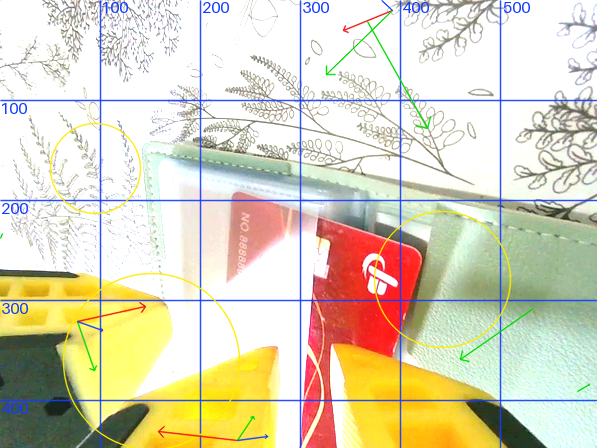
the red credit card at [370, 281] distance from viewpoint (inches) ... 3.5
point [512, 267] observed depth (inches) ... 3.1
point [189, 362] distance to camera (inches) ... 6.0
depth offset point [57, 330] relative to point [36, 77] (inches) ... -2.6
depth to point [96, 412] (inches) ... 4.0
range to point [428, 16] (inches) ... 3.1
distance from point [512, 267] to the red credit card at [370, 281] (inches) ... 1.2
